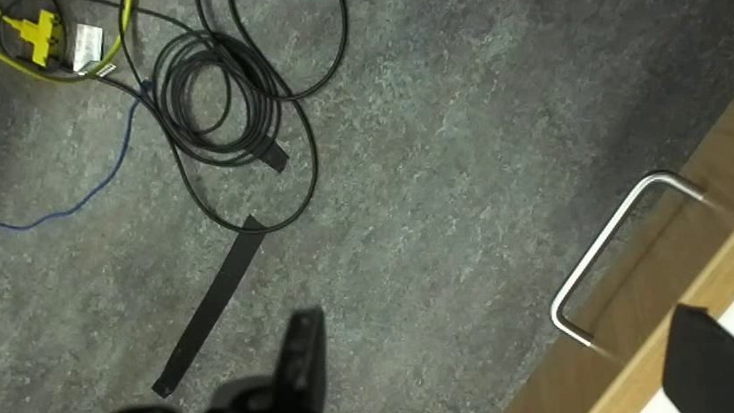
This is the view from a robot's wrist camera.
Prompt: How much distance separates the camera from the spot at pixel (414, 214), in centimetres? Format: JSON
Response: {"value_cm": 118.2}

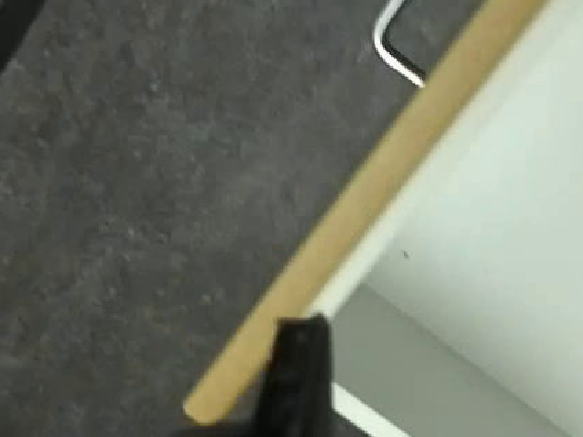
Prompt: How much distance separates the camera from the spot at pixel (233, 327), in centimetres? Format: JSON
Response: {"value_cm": 147.4}

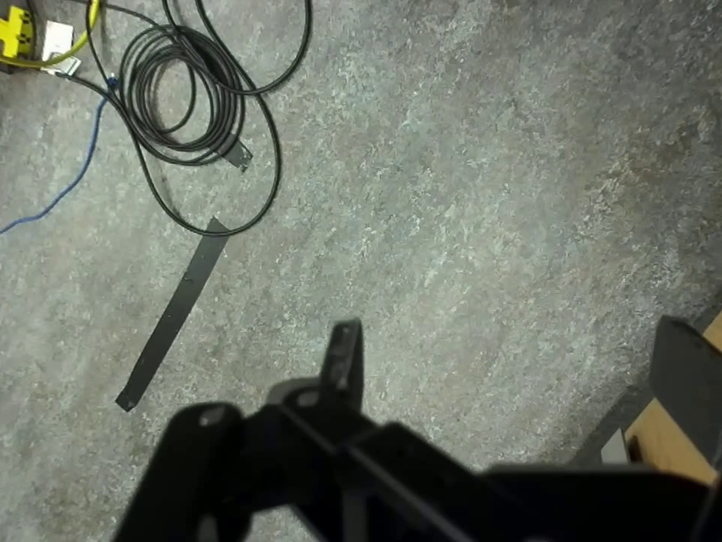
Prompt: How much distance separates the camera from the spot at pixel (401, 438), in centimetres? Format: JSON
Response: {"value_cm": 9.5}

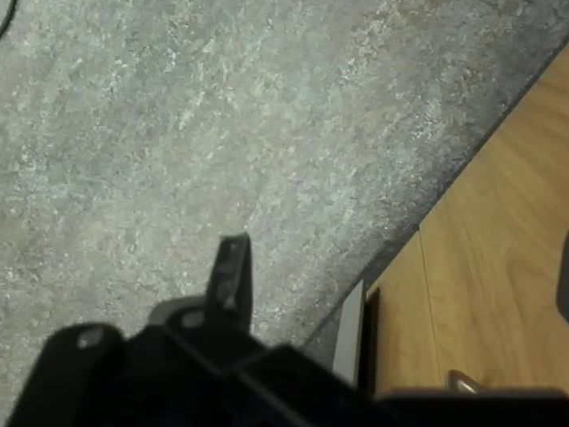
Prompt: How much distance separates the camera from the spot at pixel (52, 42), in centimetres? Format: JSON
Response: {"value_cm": 91.9}

